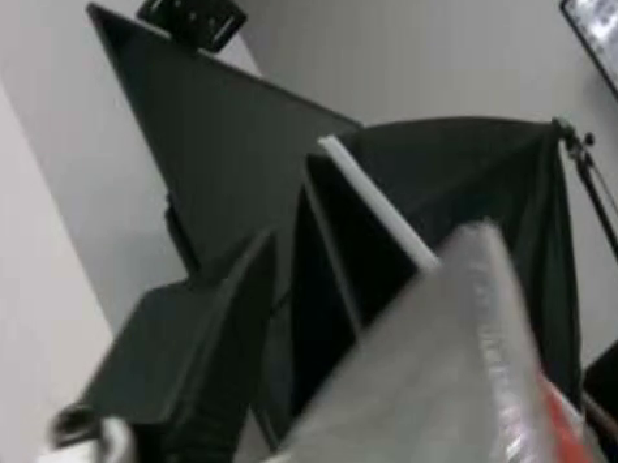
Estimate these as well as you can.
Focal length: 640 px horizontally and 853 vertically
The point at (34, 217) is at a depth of 40.7 in.
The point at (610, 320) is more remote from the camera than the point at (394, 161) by 39.0 in.
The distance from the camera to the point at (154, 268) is 44.2 in.
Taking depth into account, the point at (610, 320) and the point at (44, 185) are 81.8 in apart.
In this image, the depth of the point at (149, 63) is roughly 40.0 in.
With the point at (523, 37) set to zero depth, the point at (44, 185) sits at -56.0 in.
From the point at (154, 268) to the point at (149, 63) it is 10.4 in.
